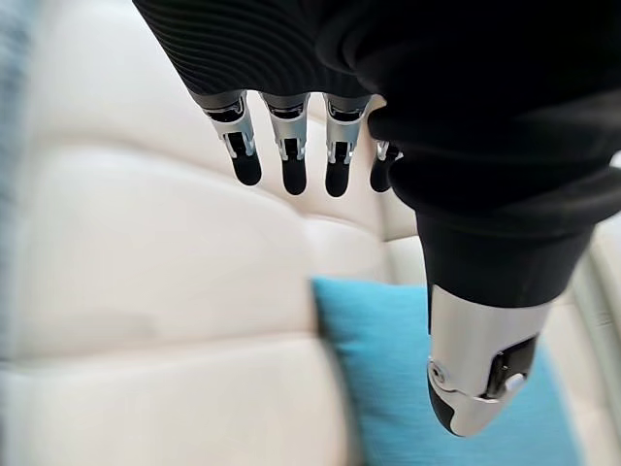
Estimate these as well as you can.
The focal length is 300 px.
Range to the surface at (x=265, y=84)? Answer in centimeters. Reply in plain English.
The z-distance from the camera to the surface at (x=265, y=84) is 8.4 cm.
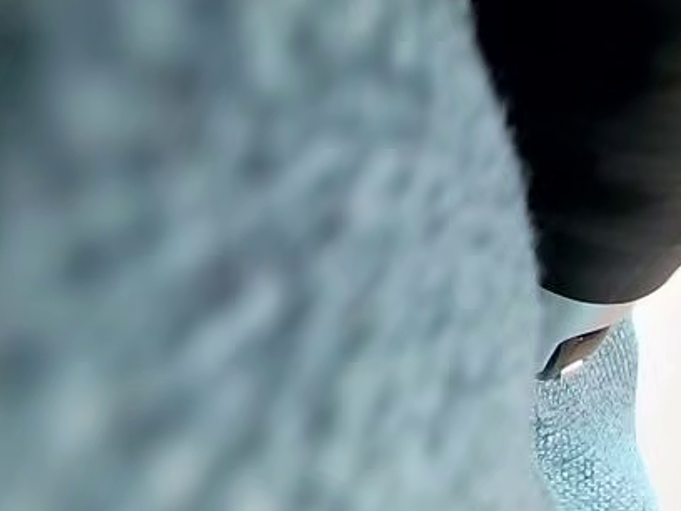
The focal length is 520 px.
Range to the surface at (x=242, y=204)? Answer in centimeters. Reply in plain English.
The z-distance from the camera to the surface at (x=242, y=204) is 7.9 cm.
